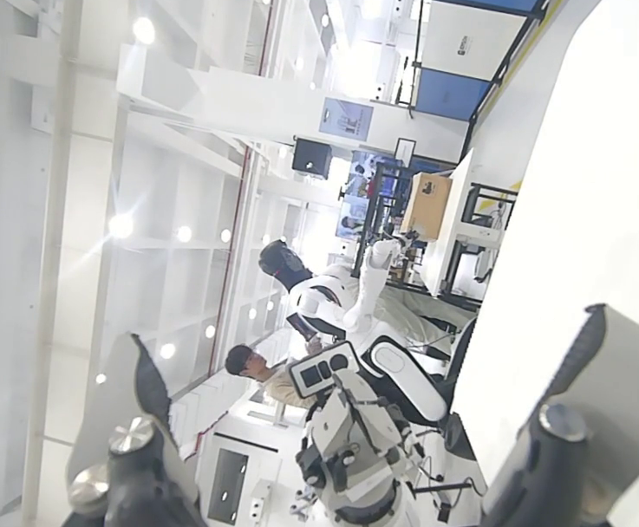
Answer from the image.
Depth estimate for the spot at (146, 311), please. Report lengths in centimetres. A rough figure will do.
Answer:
432 cm
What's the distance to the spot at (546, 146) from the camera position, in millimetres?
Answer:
521 mm
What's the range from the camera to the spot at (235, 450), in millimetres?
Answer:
4727 mm
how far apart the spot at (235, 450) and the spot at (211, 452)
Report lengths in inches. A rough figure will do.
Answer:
13 in
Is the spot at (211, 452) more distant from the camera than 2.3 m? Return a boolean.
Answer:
true
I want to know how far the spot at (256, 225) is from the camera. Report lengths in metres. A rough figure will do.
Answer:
5.69 m
